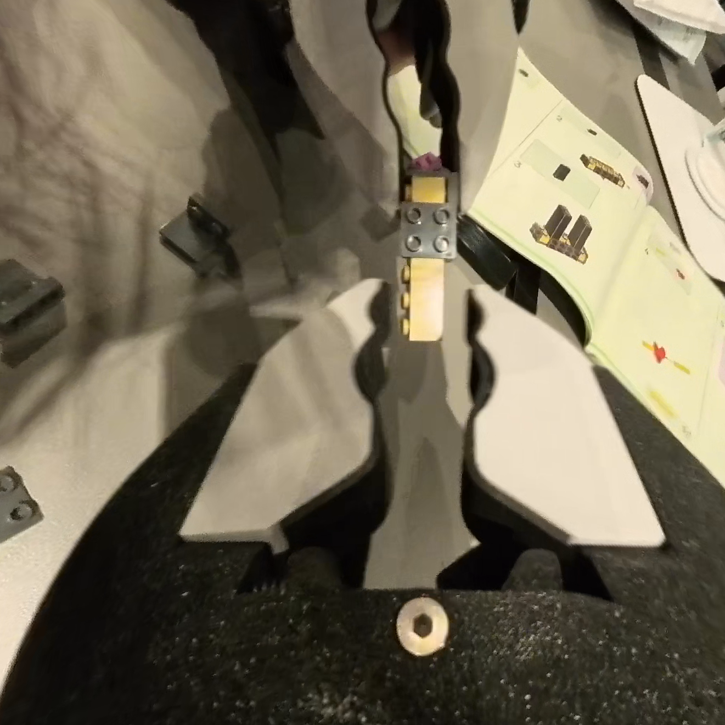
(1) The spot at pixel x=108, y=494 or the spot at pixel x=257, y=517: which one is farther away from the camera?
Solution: the spot at pixel x=108, y=494
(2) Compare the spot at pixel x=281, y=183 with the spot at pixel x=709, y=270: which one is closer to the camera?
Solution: the spot at pixel x=281, y=183
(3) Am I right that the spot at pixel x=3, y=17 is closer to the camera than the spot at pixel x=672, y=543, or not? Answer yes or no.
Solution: no
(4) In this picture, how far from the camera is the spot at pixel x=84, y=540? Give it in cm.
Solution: about 7.1 cm
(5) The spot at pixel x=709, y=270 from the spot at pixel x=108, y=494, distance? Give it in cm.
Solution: about 42.3 cm
